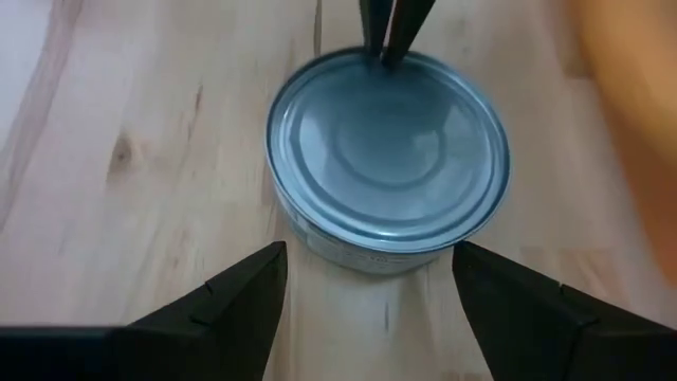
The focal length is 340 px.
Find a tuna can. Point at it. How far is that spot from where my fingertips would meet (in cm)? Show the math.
Where the fingertips would meet: pixel (373, 253), depth ~ 11.0 cm
Tuna can: pixel (386, 142), depth ~ 12.1 cm
Forward = object depth - fingertip depth = 12.1 - 11.0 = 1.1 cm
Right of the fingertips ~ 0.6 cm
Down from the fingertips ~ -3.7 cm
Straight-line distance = sqrt(forward**2 + right**2 + down**2) = sqrt(1.1**2 + 0.6**2 + (-3.7)**2) = 3.9 cm
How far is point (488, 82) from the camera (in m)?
0.180
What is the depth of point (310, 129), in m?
0.120
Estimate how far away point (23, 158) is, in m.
0.141
